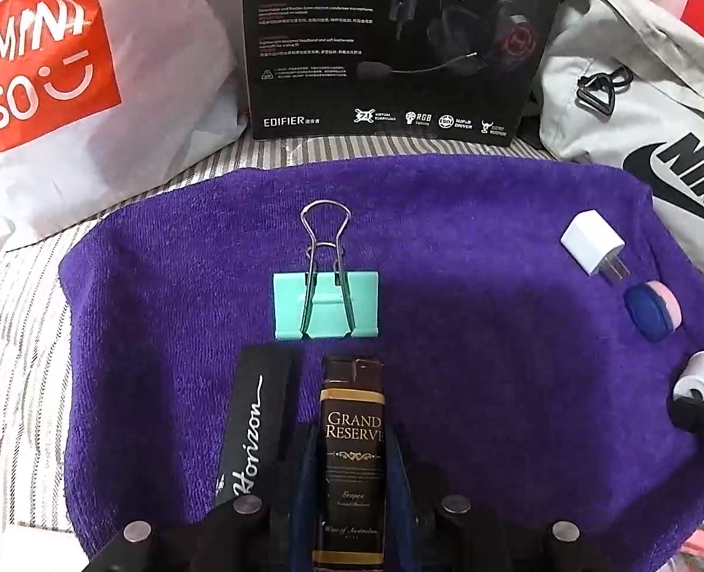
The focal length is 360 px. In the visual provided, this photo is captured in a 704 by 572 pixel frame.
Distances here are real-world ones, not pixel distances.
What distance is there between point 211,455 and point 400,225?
13.7 centimetres

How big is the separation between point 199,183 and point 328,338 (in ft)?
0.31

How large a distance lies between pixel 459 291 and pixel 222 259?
0.11 meters

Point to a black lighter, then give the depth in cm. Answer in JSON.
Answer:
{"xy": [353, 465], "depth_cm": 10.4}

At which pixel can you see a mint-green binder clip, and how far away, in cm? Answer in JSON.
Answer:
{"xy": [327, 304], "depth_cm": 14.0}

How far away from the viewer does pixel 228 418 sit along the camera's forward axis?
0.367 feet

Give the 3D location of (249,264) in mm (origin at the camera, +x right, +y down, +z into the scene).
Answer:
(-46, -10, 159)

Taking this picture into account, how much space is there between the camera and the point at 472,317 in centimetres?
15.6

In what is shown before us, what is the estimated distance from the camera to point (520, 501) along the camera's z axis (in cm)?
10.7

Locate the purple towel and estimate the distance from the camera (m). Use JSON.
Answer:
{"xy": [473, 347], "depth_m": 0.147}

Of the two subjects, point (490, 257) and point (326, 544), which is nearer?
point (326, 544)

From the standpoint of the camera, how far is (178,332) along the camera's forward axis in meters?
0.14

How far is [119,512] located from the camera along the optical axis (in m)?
0.08

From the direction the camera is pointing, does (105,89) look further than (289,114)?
No

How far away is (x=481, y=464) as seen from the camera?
0.381ft

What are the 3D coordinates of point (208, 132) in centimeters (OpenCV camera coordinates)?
(-9.4, -10.7, 21.6)

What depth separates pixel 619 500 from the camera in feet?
0.34

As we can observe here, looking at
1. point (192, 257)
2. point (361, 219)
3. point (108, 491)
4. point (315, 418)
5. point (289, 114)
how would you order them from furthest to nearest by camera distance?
point (289, 114) > point (361, 219) > point (192, 257) > point (315, 418) > point (108, 491)

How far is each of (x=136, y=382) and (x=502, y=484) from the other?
0.469 ft

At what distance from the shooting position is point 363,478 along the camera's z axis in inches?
4.00
